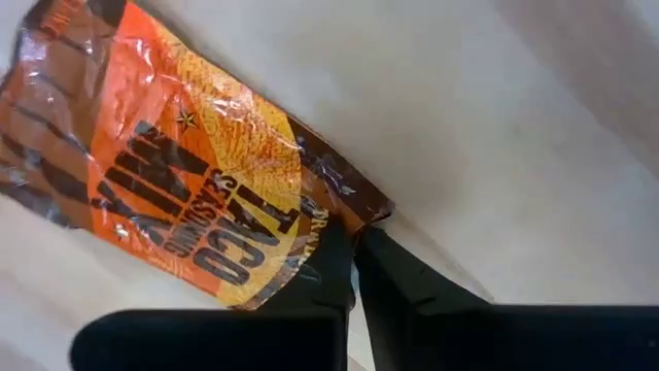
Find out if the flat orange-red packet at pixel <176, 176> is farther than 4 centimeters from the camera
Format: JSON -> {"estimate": true}
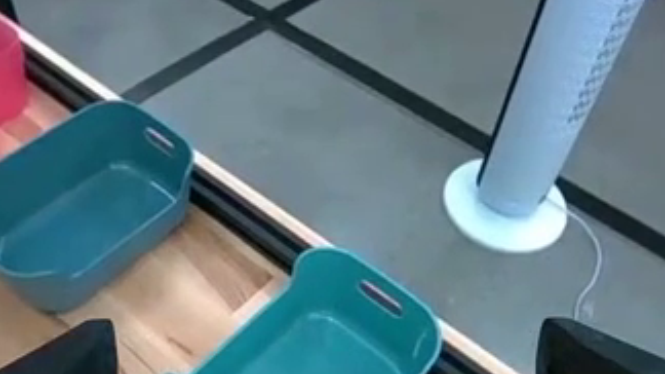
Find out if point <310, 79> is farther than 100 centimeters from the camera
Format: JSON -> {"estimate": true}
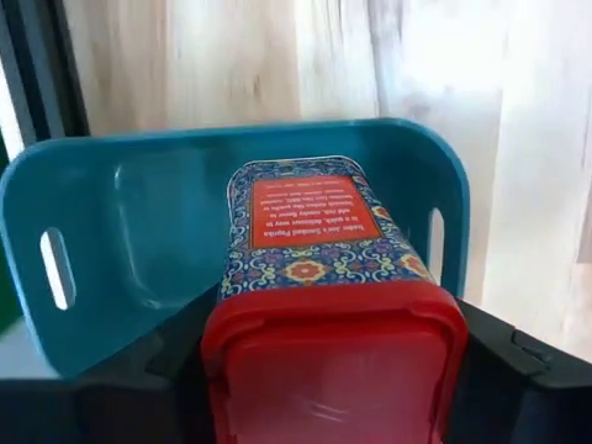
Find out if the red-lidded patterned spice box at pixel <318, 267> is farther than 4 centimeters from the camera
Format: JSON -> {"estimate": true}
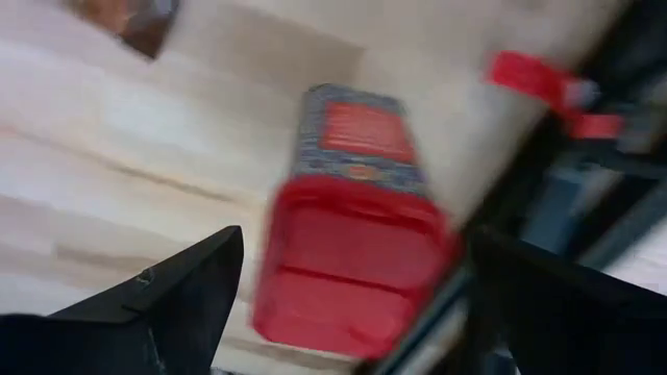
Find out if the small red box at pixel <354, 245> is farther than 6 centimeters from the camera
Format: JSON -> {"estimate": true}
